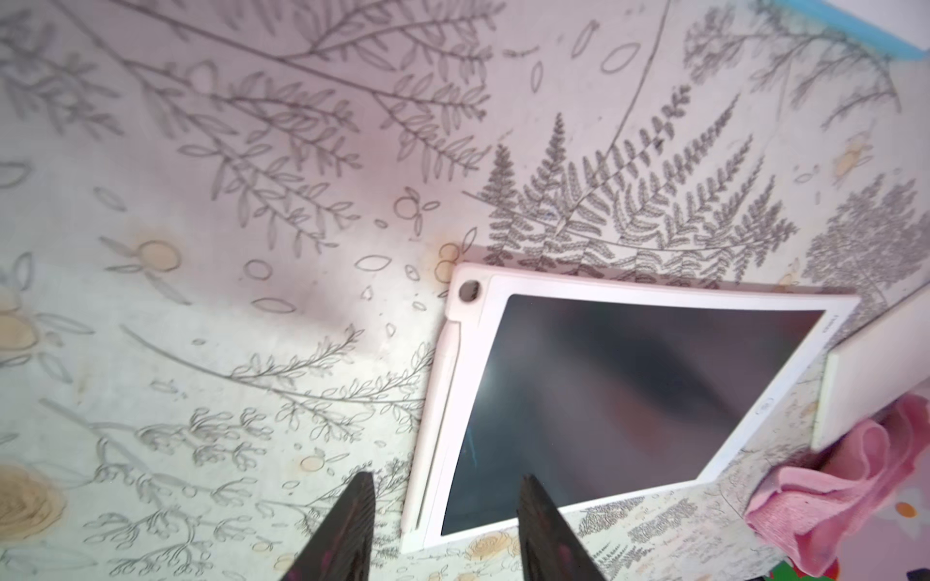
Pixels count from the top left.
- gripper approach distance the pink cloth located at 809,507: 4.9 inches.
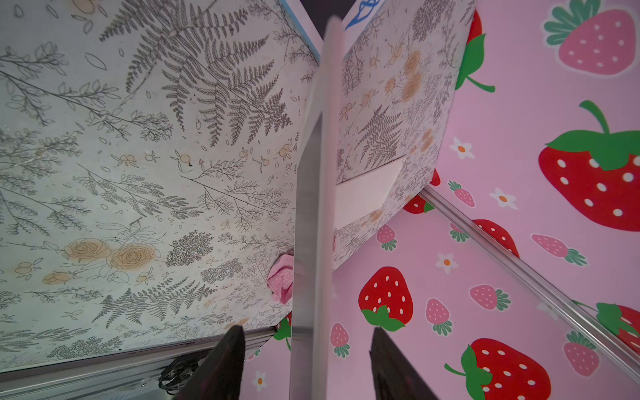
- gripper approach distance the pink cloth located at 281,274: 11.6 inches.
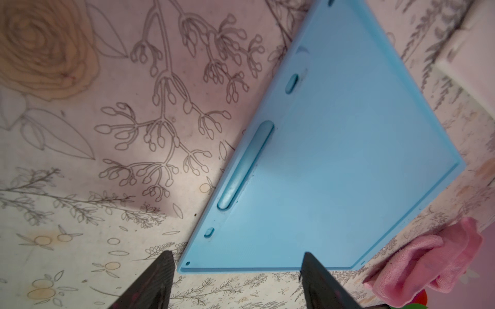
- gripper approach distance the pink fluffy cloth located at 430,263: 5.0 inches.
